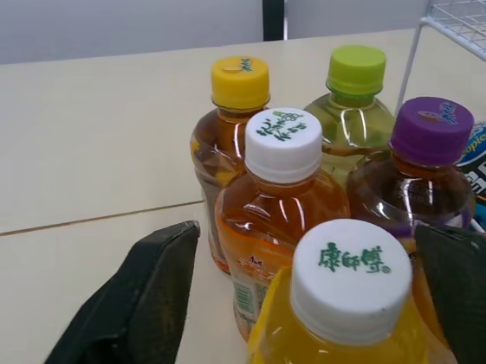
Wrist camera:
Not the pixel distance, the real one: how far is the yellow cap at (x=239, y=77) from the white cap at (x=349, y=306)? -> 5.0 inches
How wide is the white cap at (x=349, y=306), so I know how far to open the claw? -> 1.1 inches
distance camera the yellow cap at (x=239, y=77) -> 6.5 inches
Is the breadth of the yellow cap at (x=239, y=77) smaller than 2.4 inches? (Y/N) -> Y
Tell me the distance from the viewpoint to the white cap at (x=349, y=306). -> 3.0 inches
